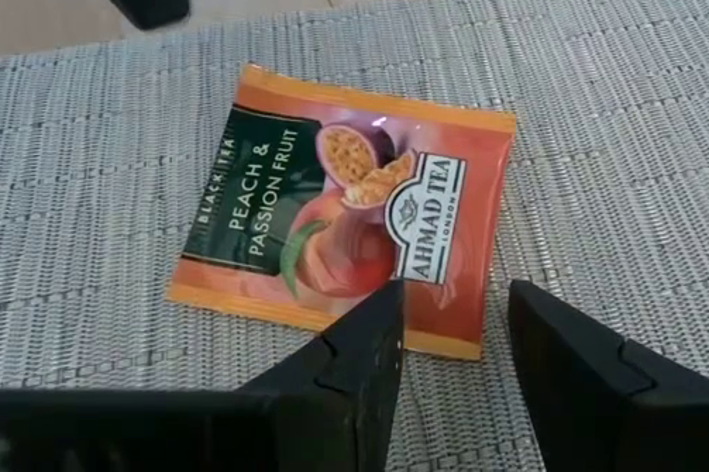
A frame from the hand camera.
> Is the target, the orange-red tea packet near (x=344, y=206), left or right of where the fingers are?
left
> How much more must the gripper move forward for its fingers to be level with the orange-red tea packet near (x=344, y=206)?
1.1 cm
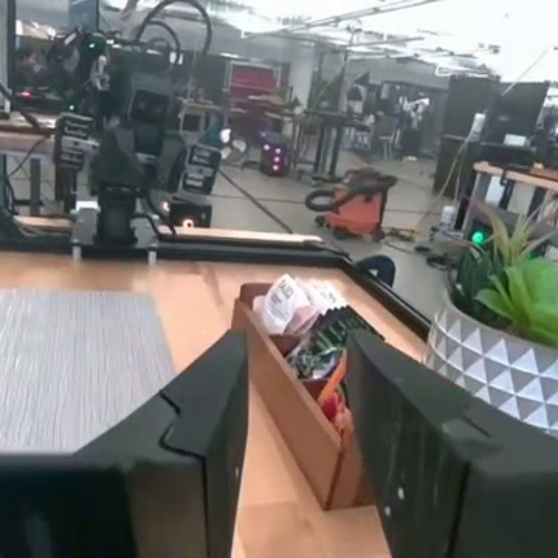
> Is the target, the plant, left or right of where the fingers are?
right
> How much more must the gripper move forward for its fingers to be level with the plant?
20.9 cm
